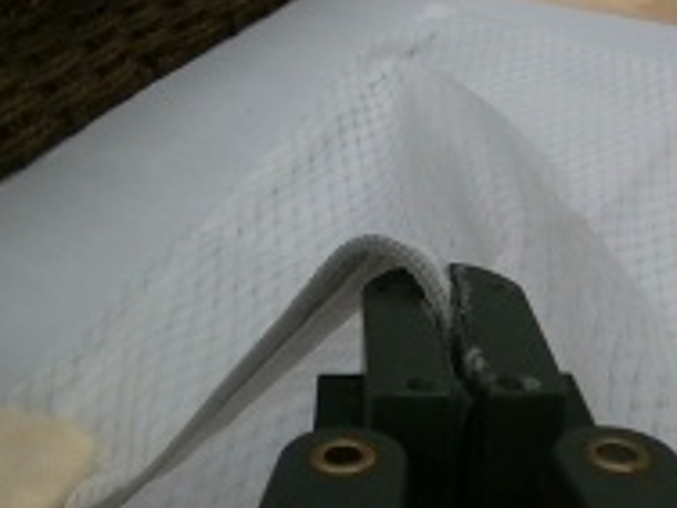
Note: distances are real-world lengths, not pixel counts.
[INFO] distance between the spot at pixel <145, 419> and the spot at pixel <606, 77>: 8.9 in.
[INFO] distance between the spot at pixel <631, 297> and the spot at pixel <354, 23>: 8.7 in.
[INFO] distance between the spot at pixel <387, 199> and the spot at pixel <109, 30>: 5.7 in.
